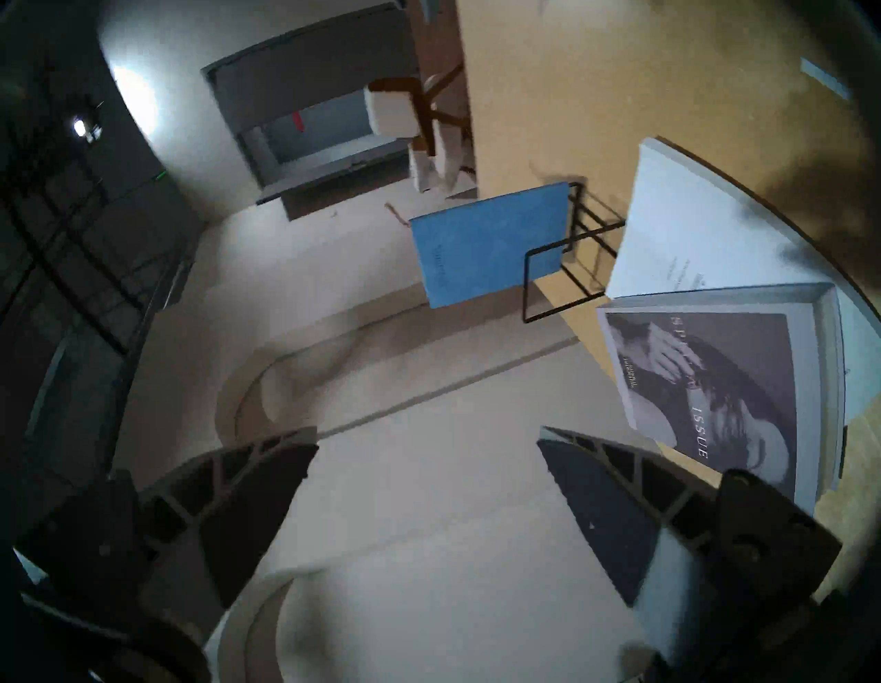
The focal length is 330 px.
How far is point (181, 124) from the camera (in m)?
2.98
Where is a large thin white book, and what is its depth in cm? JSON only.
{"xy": [690, 224], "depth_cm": 27.3}
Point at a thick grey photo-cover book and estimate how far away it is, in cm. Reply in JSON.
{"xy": [744, 381], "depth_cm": 22.3}
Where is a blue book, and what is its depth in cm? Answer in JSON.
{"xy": [487, 244], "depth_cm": 45.3}
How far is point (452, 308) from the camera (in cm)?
211.1
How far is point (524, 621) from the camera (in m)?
1.07
